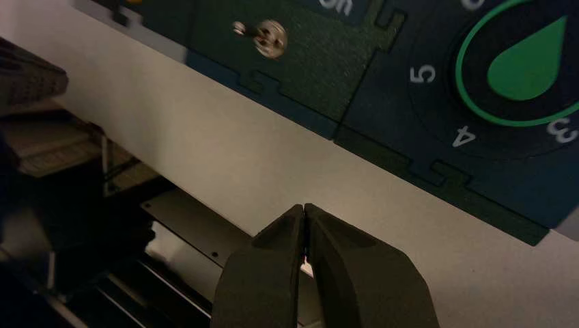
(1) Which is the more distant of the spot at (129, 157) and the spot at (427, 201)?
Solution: the spot at (129, 157)
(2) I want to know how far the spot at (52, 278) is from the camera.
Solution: 10.8 inches
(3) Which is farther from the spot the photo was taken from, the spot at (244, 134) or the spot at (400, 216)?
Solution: the spot at (244, 134)
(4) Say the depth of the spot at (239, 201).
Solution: 11.5 inches
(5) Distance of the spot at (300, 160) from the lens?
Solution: 10.1 inches
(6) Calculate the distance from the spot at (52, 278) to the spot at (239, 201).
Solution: 7.5 inches
